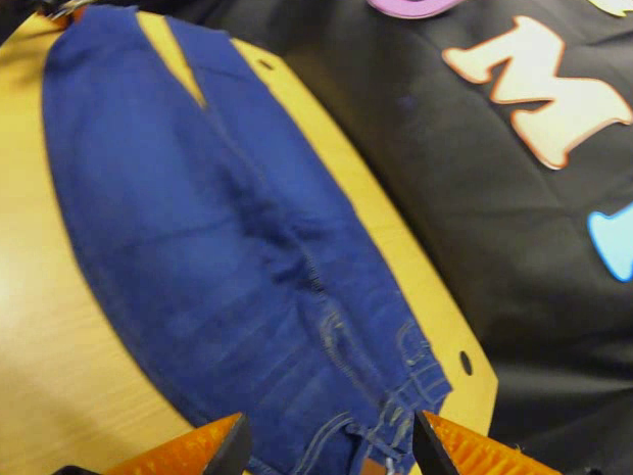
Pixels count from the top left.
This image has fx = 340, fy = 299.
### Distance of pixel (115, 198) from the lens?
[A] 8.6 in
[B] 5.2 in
A

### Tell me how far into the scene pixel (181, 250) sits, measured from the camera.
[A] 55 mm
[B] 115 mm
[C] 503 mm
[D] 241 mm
D

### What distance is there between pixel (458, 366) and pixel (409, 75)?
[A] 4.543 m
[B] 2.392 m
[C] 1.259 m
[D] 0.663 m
D

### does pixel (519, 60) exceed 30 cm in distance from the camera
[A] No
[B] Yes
B

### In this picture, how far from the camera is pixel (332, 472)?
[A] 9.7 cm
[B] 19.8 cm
B

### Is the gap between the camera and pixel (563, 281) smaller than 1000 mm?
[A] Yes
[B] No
A

